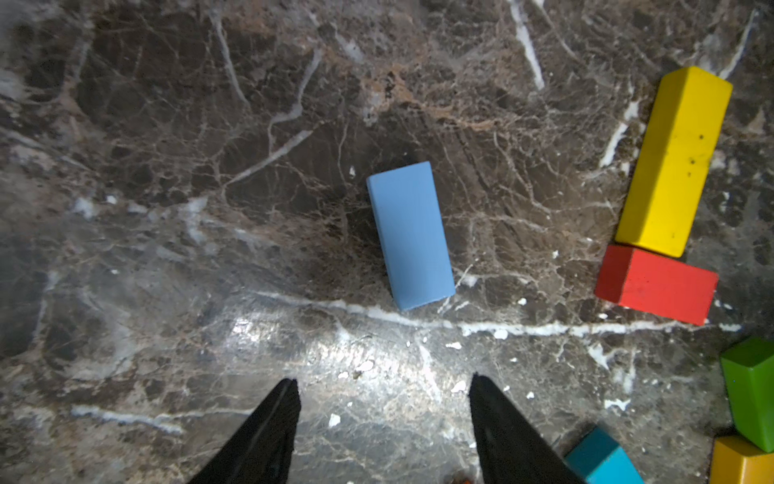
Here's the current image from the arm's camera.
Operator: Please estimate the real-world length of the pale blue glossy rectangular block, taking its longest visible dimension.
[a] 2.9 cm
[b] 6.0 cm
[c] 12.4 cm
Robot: [b] 6.0 cm
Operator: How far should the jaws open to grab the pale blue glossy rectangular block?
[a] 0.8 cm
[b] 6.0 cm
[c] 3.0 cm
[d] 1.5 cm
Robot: [c] 3.0 cm
